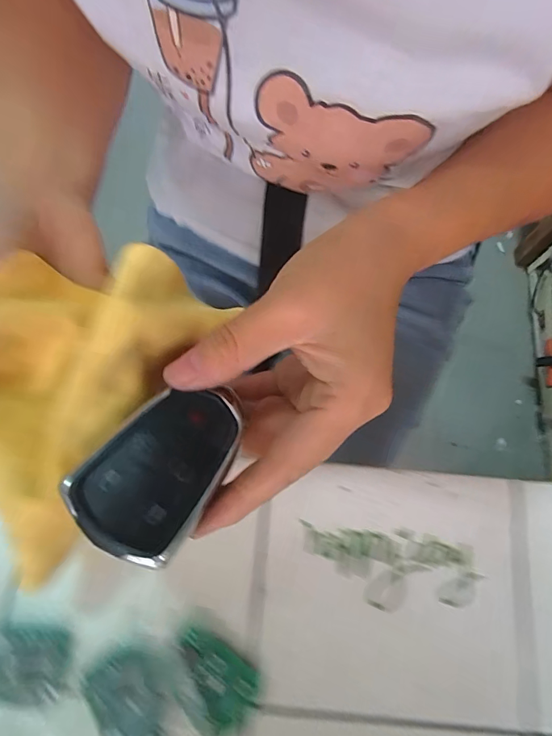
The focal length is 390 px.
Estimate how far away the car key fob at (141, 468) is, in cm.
13.9
